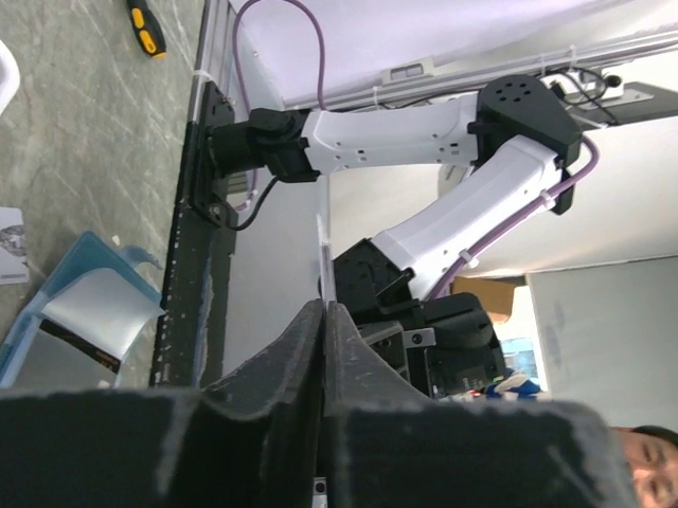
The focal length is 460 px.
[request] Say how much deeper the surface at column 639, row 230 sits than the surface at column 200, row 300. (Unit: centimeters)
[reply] Around 158.2 centimeters
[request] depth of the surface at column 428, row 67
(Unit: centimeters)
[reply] Around 87.2 centimeters
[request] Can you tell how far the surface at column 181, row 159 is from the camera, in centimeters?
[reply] Around 55.9 centimeters
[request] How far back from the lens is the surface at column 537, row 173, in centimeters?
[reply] Around 39.7 centimeters
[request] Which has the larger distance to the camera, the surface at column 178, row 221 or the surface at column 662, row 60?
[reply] The surface at column 662, row 60
